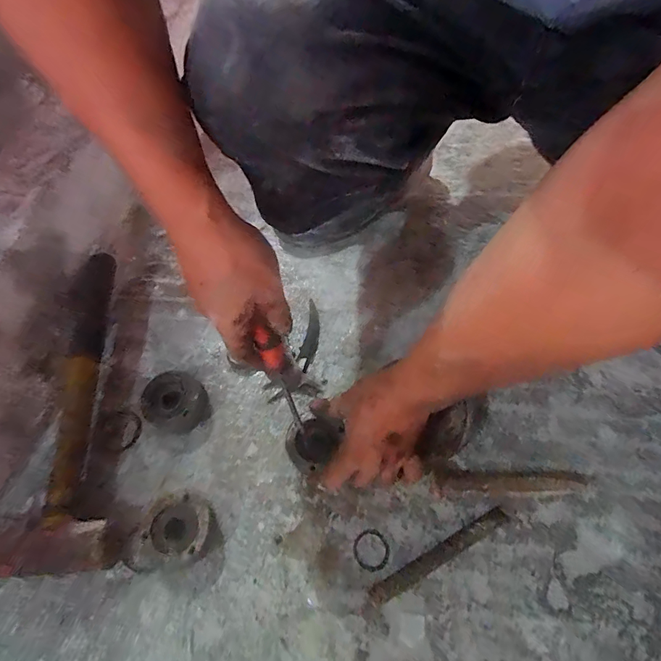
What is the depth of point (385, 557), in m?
0.410
